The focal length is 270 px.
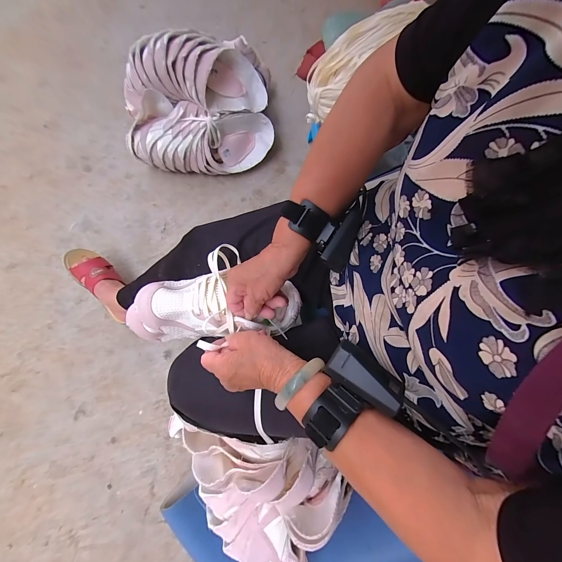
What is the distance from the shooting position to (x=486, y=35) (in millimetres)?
177

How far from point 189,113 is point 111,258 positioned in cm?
48.1

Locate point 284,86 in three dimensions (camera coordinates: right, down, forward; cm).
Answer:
(1.3, -73.9, 101.2)

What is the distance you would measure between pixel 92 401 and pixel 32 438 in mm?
151

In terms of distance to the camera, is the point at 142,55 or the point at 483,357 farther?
the point at 142,55

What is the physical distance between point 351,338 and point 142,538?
2.285 feet

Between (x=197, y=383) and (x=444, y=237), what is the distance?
1.036ft

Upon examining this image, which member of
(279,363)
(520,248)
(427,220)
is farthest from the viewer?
(279,363)

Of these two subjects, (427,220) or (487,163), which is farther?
(427,220)

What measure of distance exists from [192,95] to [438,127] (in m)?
0.740

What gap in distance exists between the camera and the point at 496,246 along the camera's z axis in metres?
0.171

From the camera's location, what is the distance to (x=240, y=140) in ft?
2.753

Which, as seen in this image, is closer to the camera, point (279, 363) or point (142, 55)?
point (279, 363)

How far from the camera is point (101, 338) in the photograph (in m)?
0.727

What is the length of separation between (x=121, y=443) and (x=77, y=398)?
0.535ft

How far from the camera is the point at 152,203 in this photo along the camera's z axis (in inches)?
33.67

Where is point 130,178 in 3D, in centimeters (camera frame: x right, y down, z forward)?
(-50.1, -34.2, 88.8)

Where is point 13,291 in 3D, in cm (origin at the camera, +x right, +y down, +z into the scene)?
(-76.7, 3.2, 76.3)

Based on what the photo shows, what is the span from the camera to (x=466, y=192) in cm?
19.2

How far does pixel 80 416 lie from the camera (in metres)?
0.667

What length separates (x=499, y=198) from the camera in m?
0.177

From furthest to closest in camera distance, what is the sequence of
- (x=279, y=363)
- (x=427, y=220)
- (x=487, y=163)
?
(x=279, y=363) → (x=427, y=220) → (x=487, y=163)

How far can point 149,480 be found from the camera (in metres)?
0.631
